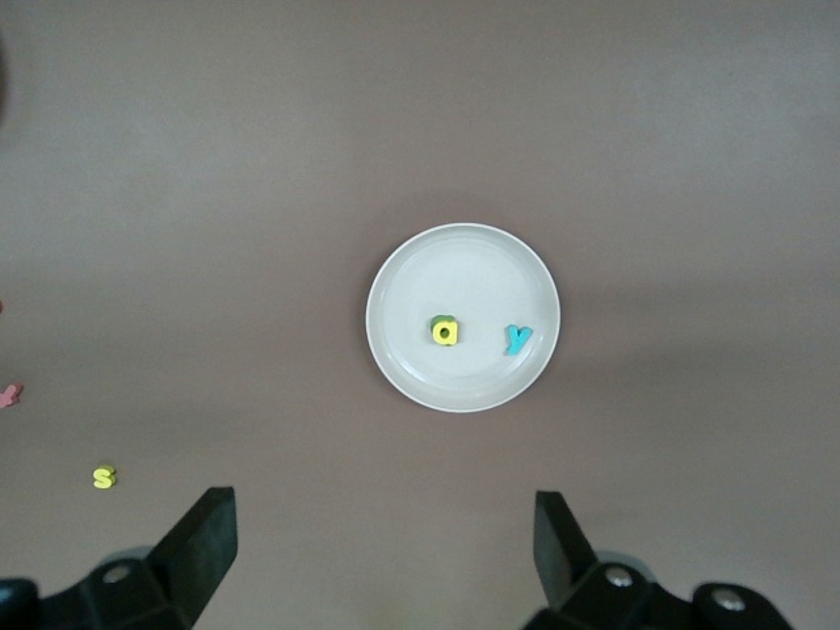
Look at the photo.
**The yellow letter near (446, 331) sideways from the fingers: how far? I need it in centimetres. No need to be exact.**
right by 4 centimetres

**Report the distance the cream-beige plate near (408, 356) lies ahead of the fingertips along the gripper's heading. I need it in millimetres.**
380 millimetres

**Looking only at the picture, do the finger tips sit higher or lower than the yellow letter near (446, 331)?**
lower

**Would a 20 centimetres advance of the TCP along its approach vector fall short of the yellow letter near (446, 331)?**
yes

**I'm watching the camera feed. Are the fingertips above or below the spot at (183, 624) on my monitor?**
above

